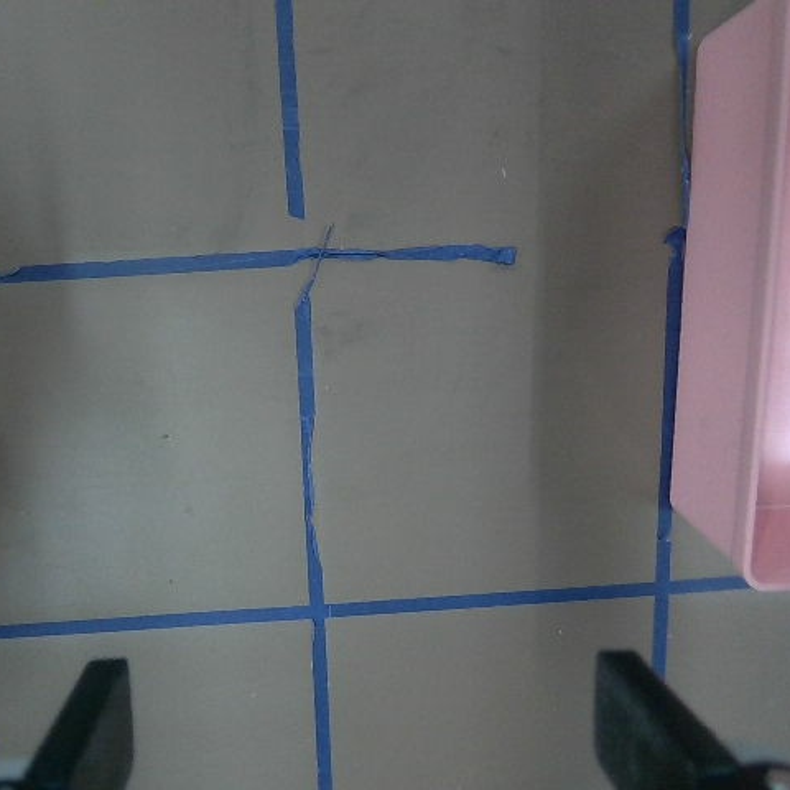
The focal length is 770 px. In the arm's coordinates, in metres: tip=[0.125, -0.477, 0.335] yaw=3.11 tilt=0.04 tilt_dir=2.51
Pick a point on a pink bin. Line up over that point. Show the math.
Pink bin: pixel (749, 423)
Going straight down, the gripper lands at: (308, 423)
Offset right in the image ≈ 0.229 m
Offset up in the image ≈ 0.008 m
Image right, in the arm's axes = (cos(yaw), sin(yaw)) = (cos(3.11), sin(3.11)) = (-1.000, 0.032)
Image up, in the arm's axes = (-sin(yaw), cos(yaw)) = (-0.032, -1.000)
Move = offset right * image right + offset up * image up = 0.229 * (-1.000, 0.032) + 0.008 * (-0.032, -1.000) = (-0.229, -0.001) m
Goal = tip + move = (0.125, -0.477) + (-0.229, -0.001) = (-0.104, -0.478) m
Length of the move = sqrt((-0.229)^2 + (-0.001)^2) = 0.229 m
Lined up already (within 0.02 m)? 0.229 >= 0.02, so no
